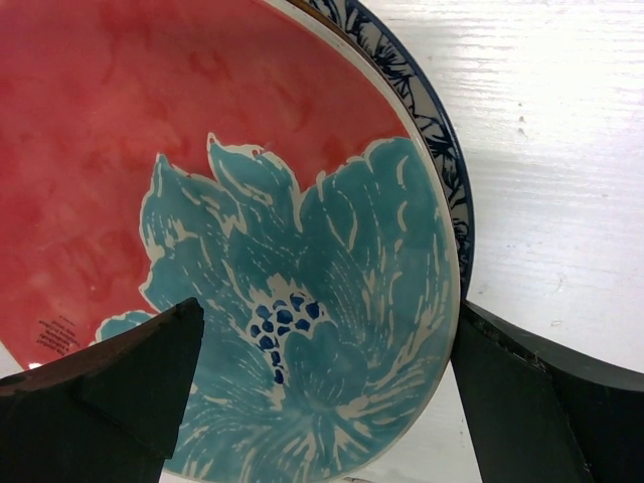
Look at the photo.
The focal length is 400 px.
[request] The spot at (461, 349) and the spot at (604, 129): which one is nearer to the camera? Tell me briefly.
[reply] The nearer one is the spot at (461, 349).
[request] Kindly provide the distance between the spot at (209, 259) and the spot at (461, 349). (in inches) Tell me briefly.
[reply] About 3.9 inches apart.
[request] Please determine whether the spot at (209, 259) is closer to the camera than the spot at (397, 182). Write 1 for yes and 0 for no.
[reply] 0
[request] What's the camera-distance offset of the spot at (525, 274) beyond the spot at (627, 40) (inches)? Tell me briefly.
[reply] By about 1.6 inches.
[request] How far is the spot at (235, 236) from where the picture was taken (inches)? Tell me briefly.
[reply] It's 5.9 inches away.
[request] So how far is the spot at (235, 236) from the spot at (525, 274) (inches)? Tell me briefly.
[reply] About 5.2 inches.
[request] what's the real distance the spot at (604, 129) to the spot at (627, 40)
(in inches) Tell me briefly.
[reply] It's about 1.2 inches.
